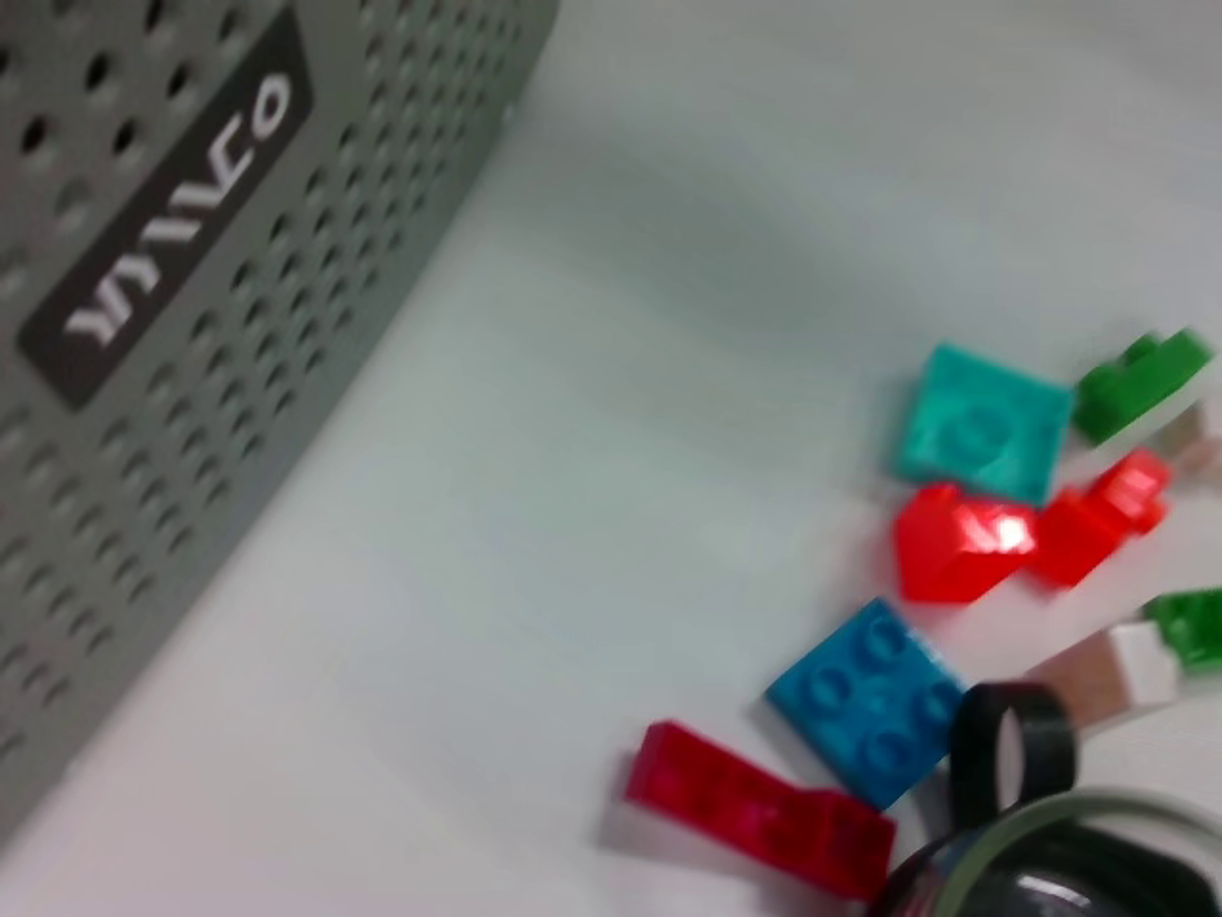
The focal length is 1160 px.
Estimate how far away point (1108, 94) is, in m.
0.315
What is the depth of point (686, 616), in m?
0.240
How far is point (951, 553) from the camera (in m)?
0.232
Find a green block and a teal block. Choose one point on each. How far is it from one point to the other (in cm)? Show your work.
Green block: pixel (1152, 371), depth: about 26.6 cm
Teal block: pixel (986, 425), depth: about 25.9 cm
Offset across the image: about 4.1 cm
Depth offset = 26.6 - 25.9 = 0.7 cm
Distance = sqrt(offset across the image^2 + depth offset^2) = sqrt(4.1^2 + 0.7^2) = 4.2 cm
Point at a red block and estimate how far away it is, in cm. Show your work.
Position in the image: (821, 835)
Edge pixels: (638, 753), (886, 865)
Apparent size = sqrt((886 - 638)^2 + (865 - 753)^2) = 272 px
Actual size: about 4.9 cm
Distance from the camera = focal length * actual size / apparent size = 1160 * 4.9 / 272 = 20.9 cm
